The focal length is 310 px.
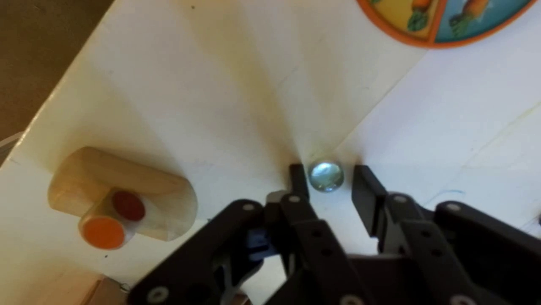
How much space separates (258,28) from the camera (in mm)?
138

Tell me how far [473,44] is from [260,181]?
0.402 feet

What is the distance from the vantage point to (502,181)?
0.585 ft

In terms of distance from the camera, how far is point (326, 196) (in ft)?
0.576

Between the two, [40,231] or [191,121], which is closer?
[191,121]

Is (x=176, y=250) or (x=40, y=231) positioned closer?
(x=176, y=250)

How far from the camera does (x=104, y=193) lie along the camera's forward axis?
138 mm

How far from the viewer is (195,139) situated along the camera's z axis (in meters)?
0.158

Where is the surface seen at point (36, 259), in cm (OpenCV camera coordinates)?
(-14.0, 6.2, 18.4)

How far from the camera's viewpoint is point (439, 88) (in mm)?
153

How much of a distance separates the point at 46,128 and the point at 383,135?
168 millimetres

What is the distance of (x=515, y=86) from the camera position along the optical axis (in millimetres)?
155

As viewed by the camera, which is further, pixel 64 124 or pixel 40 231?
pixel 40 231

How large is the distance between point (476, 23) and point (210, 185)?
0.491ft

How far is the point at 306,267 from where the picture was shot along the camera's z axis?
0.278 ft

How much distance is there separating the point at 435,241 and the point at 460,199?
0.107 meters

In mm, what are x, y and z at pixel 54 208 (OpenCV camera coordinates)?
(-101, 25, 144)
